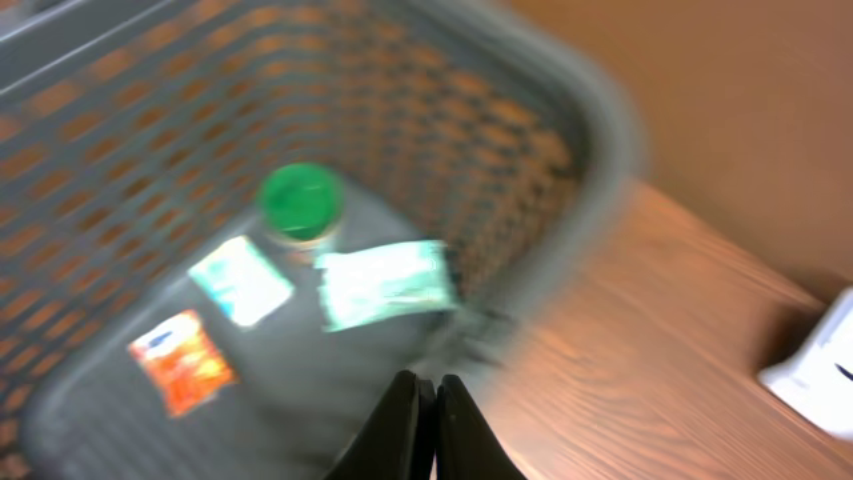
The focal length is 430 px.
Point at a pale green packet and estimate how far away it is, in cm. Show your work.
Position in the image: (387, 282)
Edges: (378, 247), (391, 316)
Size in the image = √((391 - 378)² + (316 - 247)²) = 70 px
Physical size ≈ 6.8 cm
Distance from the camera = focal length · physical size / size in the image = 430 · 6.8 / 70 = 41.8 cm
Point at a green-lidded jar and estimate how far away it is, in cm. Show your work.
Position in the image: (300, 192)
Edges: (287, 165), (324, 252)
Size in the image = √((324 - 287)² + (252 - 165)²) = 95 px
Physical size ≈ 8.6 cm
Distance from the camera = focal length · physical size / size in the image = 430 · 8.6 / 95 = 38.9 cm
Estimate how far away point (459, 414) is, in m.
0.073
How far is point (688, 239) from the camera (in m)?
0.544
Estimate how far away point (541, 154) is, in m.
0.273
